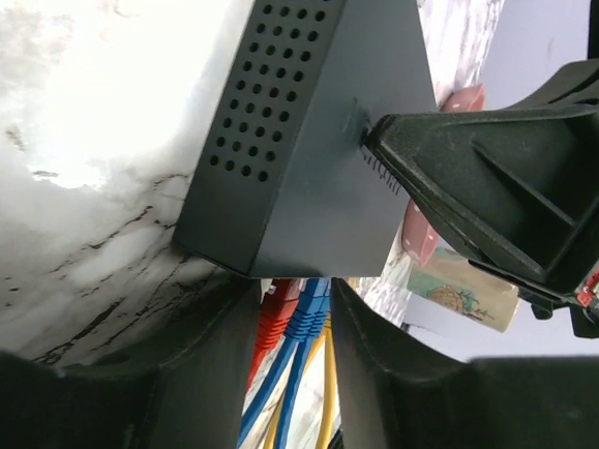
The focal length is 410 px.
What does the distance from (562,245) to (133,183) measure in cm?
14.3

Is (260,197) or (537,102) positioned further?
(537,102)

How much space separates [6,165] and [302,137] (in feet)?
0.197

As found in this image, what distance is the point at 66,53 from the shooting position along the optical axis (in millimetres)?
67

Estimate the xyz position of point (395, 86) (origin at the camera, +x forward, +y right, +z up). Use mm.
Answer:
(146, 35, 50)

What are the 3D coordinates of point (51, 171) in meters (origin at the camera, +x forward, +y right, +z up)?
(0.071, -0.044, 0.009)

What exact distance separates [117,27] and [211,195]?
4.2 centimetres

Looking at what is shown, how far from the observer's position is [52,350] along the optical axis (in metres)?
0.083

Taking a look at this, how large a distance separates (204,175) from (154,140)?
0.017m

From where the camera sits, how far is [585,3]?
51.3 centimetres

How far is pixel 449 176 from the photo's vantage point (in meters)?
0.138

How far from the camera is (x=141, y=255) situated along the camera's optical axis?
0.097 m

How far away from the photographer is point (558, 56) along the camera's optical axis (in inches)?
21.20

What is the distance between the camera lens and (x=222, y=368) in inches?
3.85

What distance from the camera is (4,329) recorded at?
0.238ft

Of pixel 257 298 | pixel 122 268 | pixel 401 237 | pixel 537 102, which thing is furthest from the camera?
pixel 401 237

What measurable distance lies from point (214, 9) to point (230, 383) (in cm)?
9.2

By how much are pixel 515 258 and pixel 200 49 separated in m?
0.122

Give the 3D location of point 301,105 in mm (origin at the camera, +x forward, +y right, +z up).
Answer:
(98, 1, 29)

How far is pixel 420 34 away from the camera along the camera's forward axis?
0.499 feet

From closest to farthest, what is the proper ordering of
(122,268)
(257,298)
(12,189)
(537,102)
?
(12,189)
(122,268)
(257,298)
(537,102)

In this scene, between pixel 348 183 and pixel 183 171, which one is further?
pixel 348 183

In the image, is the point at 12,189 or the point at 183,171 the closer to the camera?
the point at 12,189
